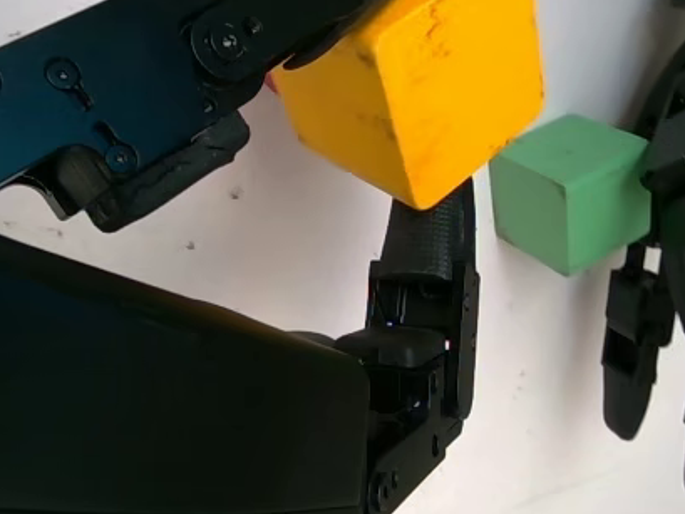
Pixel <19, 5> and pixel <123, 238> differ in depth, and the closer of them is pixel <19, 5>.
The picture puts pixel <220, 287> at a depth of 27.3 cm.
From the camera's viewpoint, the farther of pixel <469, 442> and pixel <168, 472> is pixel <469, 442>.
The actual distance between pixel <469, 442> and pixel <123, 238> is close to 25.4 cm.
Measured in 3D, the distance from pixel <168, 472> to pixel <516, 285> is 30.7 cm.
